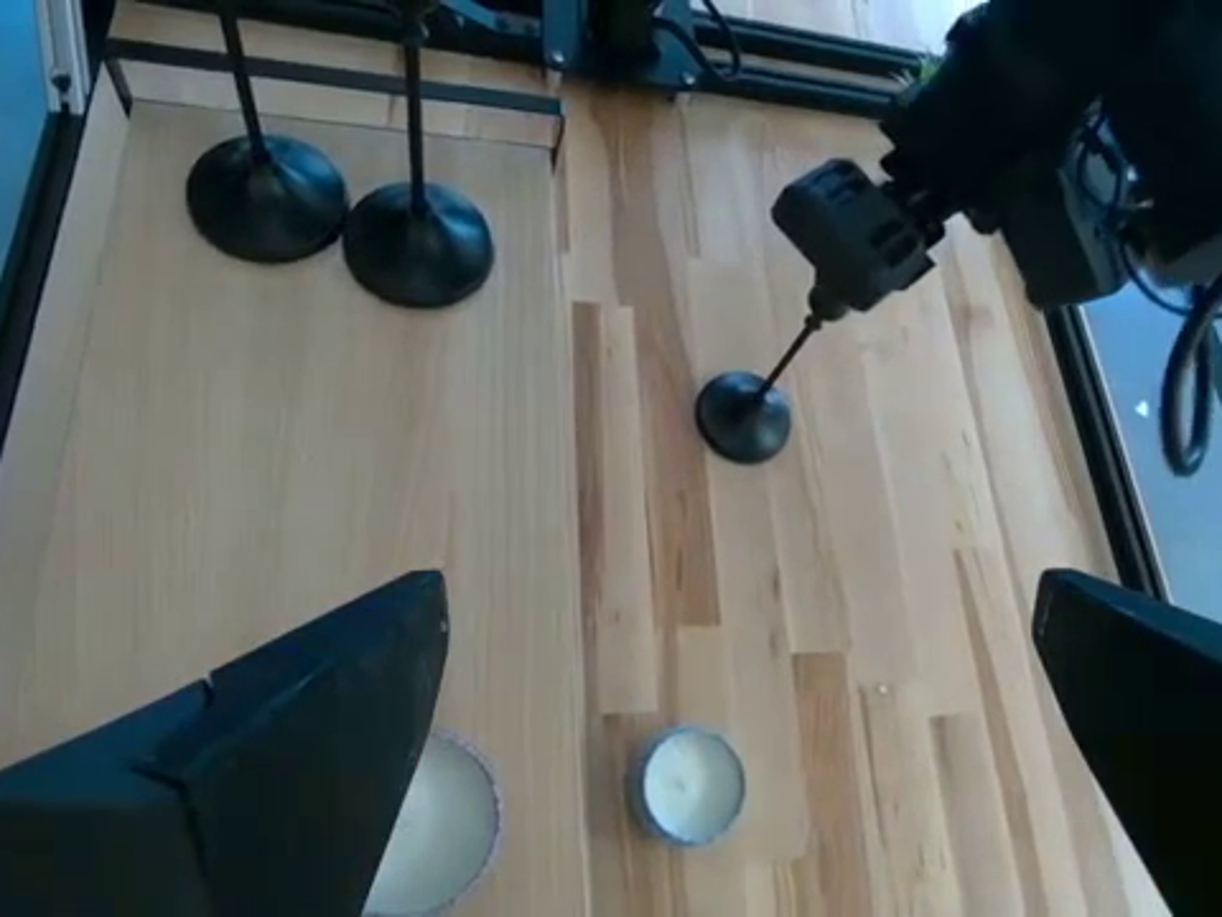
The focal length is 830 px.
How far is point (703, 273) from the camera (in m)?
0.626
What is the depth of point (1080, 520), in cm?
63.1
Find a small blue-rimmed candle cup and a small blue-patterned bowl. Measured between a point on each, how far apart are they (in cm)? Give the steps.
Small blue-rimmed candle cup: pixel (691, 765), depth ≈ 45.7 cm
Small blue-patterned bowl: pixel (673, 831), depth ≈ 43.8 cm
Offset in the image plane ≈ 3.0 cm
Depth offset = 45.7 - 43.8 = 1.9 cm
Straight-line distance = sqrt(offset in the image plane^2 + depth offset^2) = sqrt(3.0^2 + 1.9^2) = 3.6 cm
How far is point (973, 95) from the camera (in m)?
0.299
